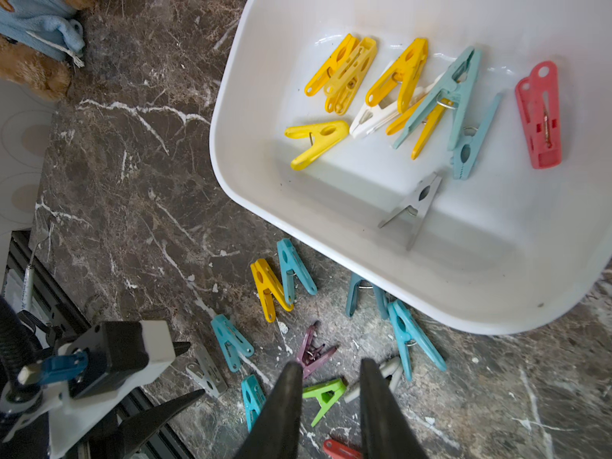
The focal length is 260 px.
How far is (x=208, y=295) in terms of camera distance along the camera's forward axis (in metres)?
0.30

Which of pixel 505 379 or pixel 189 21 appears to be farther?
pixel 189 21

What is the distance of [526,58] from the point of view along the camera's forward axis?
14.7 centimetres

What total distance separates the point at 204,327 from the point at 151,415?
3.67 inches

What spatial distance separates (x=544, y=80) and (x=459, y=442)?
0.763ft

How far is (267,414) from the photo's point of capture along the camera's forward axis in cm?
7.0

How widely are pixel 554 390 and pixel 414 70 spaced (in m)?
0.22

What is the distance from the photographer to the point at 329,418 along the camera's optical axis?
0.23 m

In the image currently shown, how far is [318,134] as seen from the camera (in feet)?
0.70

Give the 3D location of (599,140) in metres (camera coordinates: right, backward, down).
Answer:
(0.161, -0.126, -0.046)

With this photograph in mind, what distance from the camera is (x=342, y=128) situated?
208mm

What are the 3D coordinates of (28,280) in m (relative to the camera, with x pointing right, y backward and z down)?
(-0.487, -0.502, 0.084)

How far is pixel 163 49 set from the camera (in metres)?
0.33

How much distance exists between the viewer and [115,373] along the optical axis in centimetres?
16.0

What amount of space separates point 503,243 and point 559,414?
109 mm

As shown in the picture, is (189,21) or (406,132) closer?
(406,132)

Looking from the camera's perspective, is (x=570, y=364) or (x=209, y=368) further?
(x=209, y=368)

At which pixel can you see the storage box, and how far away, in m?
(479, 258), 0.171 m
